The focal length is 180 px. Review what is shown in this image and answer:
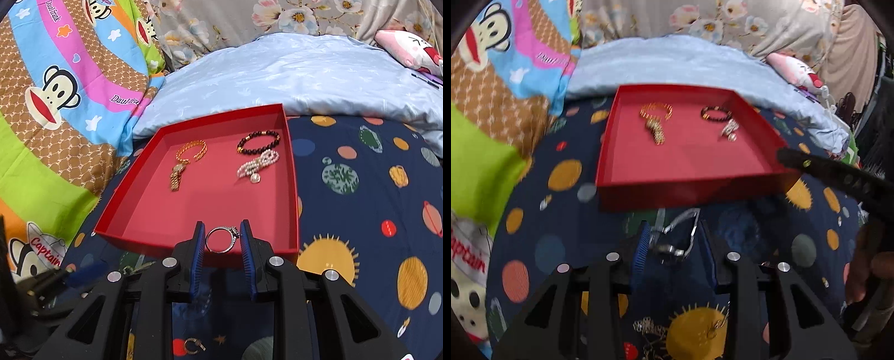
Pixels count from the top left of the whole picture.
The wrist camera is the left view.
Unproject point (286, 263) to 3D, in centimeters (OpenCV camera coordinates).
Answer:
(3.0, 3.8, 7.5)

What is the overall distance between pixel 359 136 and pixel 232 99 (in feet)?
0.849

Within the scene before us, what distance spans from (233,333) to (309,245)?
0.111 metres

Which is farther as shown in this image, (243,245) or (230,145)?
(230,145)

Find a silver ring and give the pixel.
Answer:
(222, 239)

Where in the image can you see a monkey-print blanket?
(50, 101)

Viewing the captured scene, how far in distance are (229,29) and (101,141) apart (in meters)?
0.920

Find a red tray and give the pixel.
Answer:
[293,190]

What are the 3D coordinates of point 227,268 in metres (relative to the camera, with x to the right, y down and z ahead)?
(0.006, 0.085, 0.165)

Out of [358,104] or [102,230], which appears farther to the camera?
[358,104]

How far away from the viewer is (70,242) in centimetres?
27.7

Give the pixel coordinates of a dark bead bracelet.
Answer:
(259, 143)

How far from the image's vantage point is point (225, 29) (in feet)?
2.602

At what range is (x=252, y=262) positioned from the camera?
0.080m

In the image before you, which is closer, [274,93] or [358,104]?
[358,104]

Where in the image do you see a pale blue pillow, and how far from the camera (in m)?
(296, 75), 0.388 m

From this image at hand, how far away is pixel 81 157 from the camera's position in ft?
1.206

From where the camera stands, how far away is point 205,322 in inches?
5.27

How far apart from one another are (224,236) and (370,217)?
0.548 ft

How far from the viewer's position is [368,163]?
0.194 m

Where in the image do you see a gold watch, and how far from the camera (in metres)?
[179, 169], 0.293 metres

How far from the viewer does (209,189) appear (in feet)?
0.835

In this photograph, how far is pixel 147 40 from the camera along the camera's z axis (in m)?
0.699
